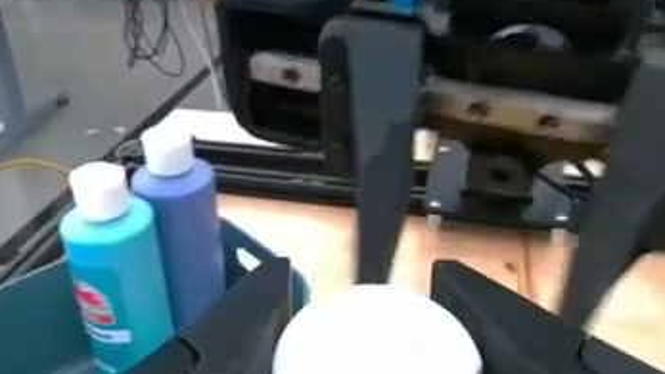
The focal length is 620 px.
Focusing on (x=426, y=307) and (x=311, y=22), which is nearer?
(x=426, y=307)

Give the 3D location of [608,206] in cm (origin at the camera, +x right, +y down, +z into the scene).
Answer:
(6.1, 0.4, 14.1)

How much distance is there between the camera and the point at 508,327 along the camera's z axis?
3.06 inches

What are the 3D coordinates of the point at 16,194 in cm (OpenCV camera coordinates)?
(-118.6, 2.9, 227.0)

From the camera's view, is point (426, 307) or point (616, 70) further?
point (616, 70)

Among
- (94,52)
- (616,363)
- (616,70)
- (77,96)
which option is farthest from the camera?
(94,52)

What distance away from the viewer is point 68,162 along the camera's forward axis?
2.471 metres

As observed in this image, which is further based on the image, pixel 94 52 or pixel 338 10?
pixel 94 52

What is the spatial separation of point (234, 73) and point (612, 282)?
0.130 metres

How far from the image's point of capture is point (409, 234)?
555 mm

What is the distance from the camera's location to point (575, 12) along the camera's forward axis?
174 millimetres

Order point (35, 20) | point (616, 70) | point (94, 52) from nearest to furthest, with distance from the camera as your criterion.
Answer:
point (616, 70) < point (94, 52) < point (35, 20)

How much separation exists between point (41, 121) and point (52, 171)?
49.6cm

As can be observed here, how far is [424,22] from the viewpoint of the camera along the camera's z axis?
183mm

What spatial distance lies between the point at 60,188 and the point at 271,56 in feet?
7.641

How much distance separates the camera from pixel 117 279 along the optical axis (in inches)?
12.78

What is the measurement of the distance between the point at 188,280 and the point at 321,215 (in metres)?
0.219

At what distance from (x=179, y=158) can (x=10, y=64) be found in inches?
105.73

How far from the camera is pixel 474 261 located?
1.713 feet

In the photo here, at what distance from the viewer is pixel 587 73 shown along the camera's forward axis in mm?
174

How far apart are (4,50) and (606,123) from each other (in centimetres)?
290.9

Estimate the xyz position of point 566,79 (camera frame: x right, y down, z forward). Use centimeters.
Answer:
(6.5, -3.0, 17.6)

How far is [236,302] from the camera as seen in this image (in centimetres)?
8.7
